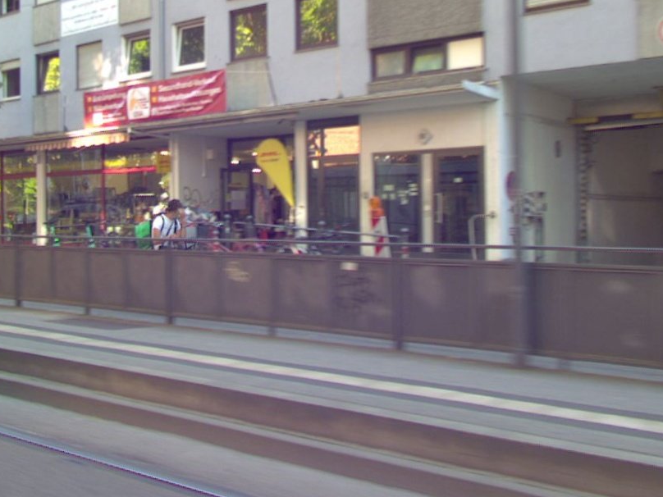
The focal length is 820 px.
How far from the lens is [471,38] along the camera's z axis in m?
16.8

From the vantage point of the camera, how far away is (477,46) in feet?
55.2

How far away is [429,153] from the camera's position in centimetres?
1739

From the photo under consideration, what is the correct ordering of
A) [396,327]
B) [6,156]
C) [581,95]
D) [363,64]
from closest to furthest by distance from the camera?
[396,327] < [363,64] < [581,95] < [6,156]

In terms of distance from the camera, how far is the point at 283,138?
2172cm

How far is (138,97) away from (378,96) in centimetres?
622

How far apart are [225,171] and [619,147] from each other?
34.8ft

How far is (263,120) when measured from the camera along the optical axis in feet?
59.1

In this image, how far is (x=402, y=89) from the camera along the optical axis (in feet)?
57.3

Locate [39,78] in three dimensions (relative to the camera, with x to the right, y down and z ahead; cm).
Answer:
(-916, -519, 2450)

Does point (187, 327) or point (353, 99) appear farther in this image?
point (353, 99)

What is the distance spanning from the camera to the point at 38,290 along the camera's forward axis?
1028 centimetres

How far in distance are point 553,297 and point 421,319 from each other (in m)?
1.15

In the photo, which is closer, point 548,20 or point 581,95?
point 548,20

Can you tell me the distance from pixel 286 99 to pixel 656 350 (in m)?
13.8

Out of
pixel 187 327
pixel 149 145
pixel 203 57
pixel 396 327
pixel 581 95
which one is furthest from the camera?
pixel 149 145

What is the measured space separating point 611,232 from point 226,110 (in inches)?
427

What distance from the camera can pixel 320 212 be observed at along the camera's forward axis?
18830 mm

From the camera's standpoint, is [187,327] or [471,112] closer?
[187,327]

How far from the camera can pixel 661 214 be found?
27350 millimetres

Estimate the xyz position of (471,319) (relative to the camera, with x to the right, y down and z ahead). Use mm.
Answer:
(1143, 572, 7215)

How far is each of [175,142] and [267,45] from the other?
3.70m

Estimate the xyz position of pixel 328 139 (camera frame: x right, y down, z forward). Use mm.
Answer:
(-108, -2534, 19665)
